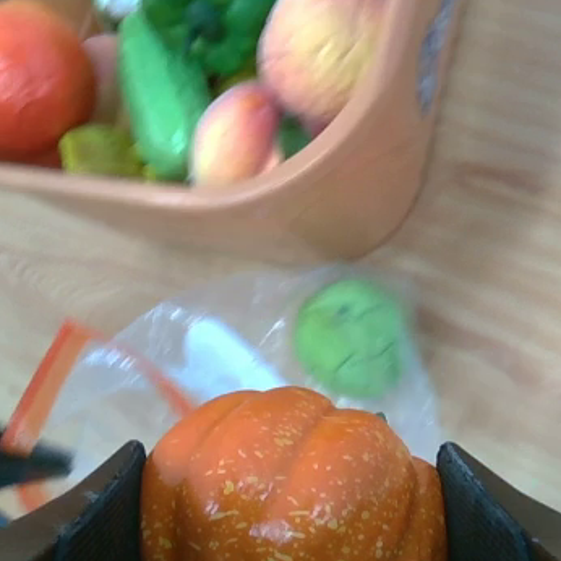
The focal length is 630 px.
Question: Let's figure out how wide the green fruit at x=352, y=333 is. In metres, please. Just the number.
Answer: 0.062

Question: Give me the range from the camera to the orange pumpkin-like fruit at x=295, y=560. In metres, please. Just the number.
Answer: 0.103

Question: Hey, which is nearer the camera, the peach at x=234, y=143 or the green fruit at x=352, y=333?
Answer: peach

